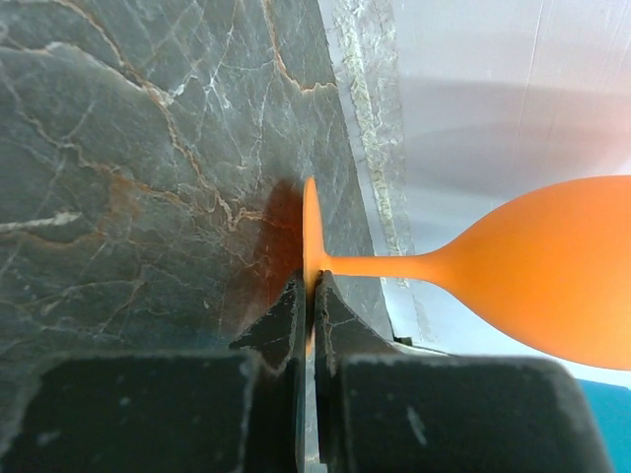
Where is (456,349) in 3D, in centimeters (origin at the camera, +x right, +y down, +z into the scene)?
(18.8, 14.8, 50.9)

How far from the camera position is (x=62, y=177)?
3.10 inches

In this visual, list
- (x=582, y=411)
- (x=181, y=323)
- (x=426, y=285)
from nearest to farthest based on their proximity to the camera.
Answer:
1. (x=582, y=411)
2. (x=181, y=323)
3. (x=426, y=285)

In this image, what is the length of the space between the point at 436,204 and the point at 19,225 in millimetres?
248

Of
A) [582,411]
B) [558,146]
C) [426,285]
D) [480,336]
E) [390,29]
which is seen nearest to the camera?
[582,411]

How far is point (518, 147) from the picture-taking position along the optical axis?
21.4 centimetres

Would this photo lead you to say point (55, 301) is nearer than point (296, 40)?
Yes

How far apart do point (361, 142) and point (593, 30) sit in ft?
0.399

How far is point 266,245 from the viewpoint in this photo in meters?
0.158

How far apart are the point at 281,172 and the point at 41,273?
101 millimetres

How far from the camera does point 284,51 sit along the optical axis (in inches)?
6.00

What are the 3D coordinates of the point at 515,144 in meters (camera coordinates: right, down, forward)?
(0.112, -0.052, 0.214)

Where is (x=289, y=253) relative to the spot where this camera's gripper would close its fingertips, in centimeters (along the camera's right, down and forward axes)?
(-1.0, -0.9, 2.9)

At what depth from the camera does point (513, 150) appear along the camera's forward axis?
0.712ft

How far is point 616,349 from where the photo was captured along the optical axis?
0.456ft

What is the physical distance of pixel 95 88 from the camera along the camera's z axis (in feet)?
0.272

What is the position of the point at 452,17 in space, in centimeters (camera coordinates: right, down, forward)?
(6.1, -9.9, 17.1)

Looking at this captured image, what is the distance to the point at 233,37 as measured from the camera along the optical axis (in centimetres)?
12.3

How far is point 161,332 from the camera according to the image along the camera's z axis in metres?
0.109

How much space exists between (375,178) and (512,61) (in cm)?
10.9

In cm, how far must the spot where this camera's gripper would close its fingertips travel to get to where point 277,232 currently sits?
2.9

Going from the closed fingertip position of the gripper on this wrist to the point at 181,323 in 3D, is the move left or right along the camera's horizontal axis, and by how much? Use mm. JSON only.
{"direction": "left", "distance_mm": 39}

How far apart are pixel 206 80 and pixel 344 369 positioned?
0.340 ft

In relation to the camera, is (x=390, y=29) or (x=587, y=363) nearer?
(x=587, y=363)

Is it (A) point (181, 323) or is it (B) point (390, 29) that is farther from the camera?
(B) point (390, 29)

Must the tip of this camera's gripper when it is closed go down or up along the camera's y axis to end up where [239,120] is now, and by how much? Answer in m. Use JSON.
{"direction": "up", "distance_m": 0.057}

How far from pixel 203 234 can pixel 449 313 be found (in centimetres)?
36.3
